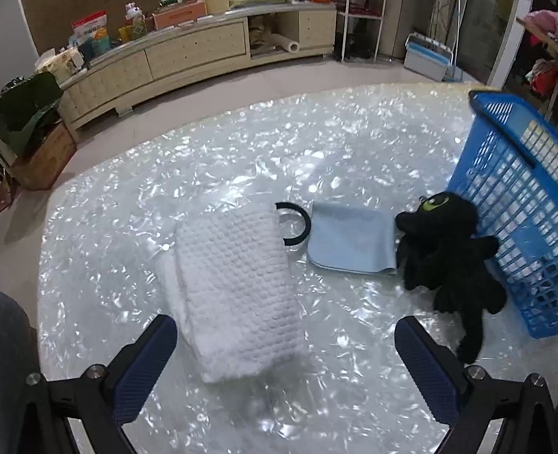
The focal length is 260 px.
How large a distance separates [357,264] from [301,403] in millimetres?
122

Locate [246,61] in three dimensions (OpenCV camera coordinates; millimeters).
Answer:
(-187, -938, 1239)

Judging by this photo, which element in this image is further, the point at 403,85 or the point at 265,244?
the point at 403,85

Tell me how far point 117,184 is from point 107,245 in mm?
91

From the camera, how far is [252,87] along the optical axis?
119.2 centimetres

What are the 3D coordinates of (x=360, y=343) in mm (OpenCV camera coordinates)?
(64, 90, 180)

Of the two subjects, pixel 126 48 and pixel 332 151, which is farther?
pixel 126 48

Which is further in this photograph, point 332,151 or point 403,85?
point 403,85

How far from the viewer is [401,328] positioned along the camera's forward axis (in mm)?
94

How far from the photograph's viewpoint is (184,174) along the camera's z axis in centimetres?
28.1

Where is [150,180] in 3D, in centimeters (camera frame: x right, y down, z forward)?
(-15.4, -5.7, 28.0)

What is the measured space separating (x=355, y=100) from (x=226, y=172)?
0.24 metres

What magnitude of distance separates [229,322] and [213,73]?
56.53 inches

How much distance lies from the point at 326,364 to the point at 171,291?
0.13 metres

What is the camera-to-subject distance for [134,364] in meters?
0.07

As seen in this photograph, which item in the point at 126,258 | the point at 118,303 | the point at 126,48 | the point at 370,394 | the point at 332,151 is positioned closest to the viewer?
the point at 370,394

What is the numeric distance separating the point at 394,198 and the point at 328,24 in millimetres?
1556

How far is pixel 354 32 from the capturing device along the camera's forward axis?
56.03 inches

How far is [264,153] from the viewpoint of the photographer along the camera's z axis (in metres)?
0.29

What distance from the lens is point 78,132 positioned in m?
1.05

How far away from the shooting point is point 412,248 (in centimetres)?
20.2

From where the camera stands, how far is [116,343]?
7.05 inches

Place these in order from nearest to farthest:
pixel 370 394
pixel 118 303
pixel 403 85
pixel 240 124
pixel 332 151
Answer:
pixel 370 394 < pixel 118 303 < pixel 332 151 < pixel 240 124 < pixel 403 85
